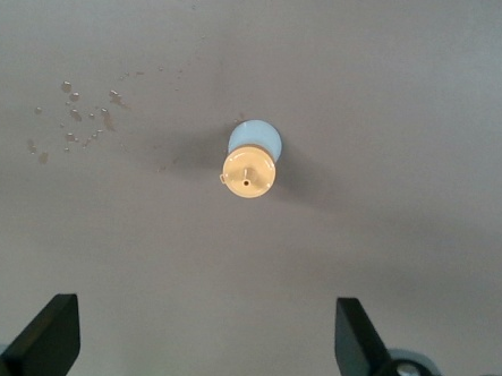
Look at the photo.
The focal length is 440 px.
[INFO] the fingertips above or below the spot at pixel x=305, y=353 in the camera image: above
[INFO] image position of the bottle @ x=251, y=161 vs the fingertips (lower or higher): higher
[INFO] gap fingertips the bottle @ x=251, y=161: 277 millimetres
